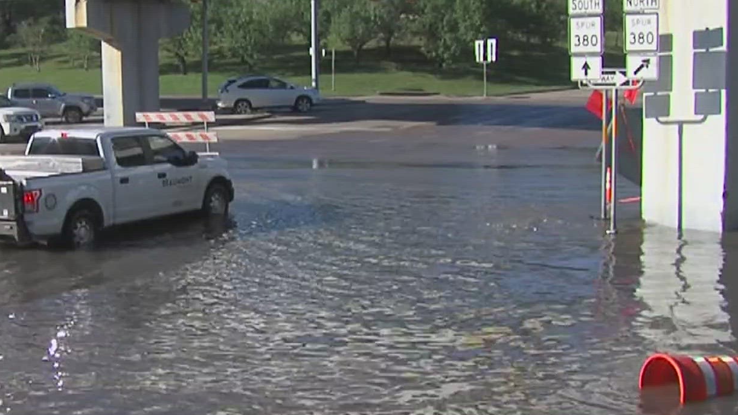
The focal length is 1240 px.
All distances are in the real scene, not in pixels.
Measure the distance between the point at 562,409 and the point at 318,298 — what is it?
4650mm

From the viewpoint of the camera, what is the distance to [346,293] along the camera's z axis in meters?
12.9

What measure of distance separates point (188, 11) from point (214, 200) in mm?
27183

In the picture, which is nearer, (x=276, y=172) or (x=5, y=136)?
(x=276, y=172)

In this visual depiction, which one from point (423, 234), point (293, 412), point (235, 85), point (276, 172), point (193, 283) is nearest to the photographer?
point (293, 412)

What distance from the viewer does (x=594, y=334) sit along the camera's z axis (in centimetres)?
1078

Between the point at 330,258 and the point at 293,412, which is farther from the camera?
the point at 330,258

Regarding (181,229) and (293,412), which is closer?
(293,412)

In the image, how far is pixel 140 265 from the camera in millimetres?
15033

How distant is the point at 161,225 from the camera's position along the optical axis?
18.5m

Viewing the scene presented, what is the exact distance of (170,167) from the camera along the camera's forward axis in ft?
59.2

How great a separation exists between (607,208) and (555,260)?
4.30m

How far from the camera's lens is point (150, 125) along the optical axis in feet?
124

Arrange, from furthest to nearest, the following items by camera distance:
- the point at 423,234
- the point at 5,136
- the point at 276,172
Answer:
the point at 5,136 > the point at 276,172 > the point at 423,234

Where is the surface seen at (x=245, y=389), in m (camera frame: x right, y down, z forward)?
(-0.91, 1.34, 9.11)

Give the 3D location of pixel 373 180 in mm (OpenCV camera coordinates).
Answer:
(93, -530, 24768)

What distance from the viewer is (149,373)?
9.74 meters

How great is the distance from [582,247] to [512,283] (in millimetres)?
2733

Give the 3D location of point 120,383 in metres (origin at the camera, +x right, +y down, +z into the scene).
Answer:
(-1.88, 1.33, 9.42)

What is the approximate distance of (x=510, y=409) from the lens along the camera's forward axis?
8430 millimetres

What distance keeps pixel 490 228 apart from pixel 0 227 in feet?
21.7

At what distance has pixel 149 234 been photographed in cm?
1774

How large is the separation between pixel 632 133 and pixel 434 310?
14392 mm
